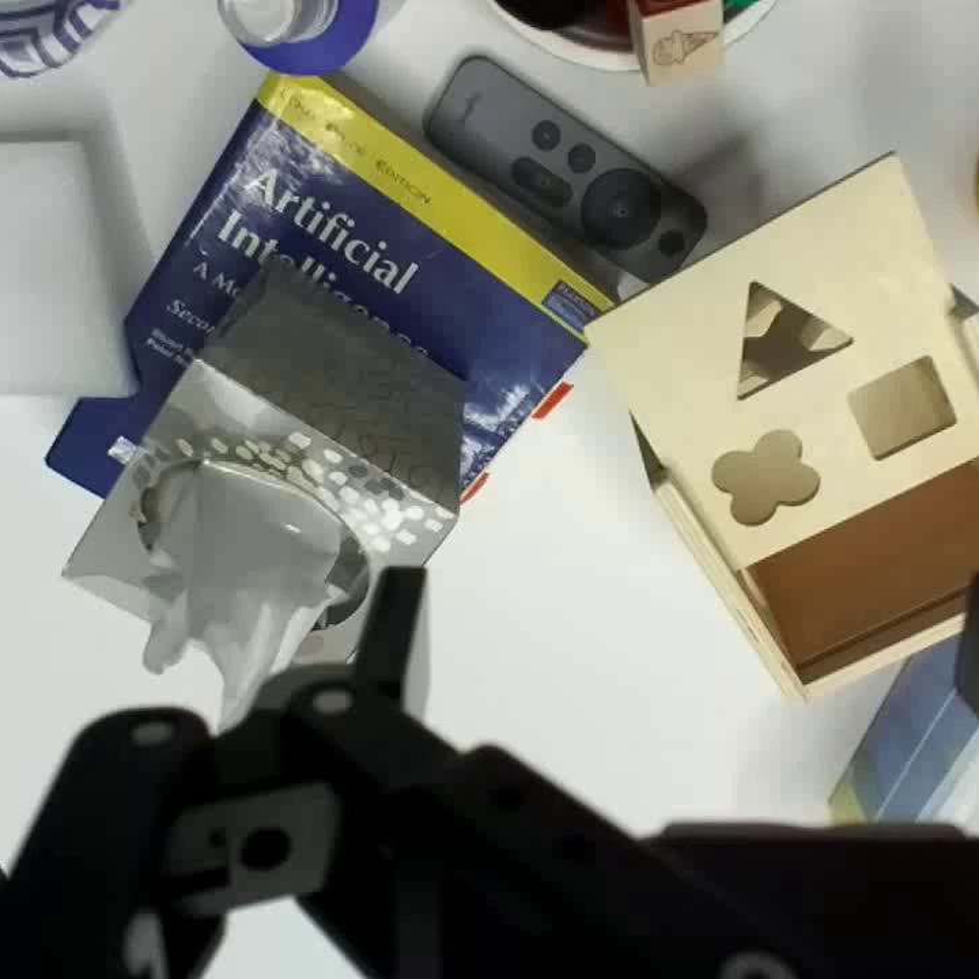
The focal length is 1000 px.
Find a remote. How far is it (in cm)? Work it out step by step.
Pixel: (564, 172)
Endpoints: (537, 211), (595, 129)
Apparent span = √((595 − 537)² + (211 − 129)²) = 100 px
True span ≈ 4.5 cm
Distance = focal length × true span / apparent span = 1000 × 4.5 / 100 = 45.0 cm
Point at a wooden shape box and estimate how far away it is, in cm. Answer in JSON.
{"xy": [823, 367], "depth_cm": 39.2}
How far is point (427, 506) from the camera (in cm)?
36.7
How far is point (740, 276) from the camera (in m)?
0.373
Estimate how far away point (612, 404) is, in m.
0.537
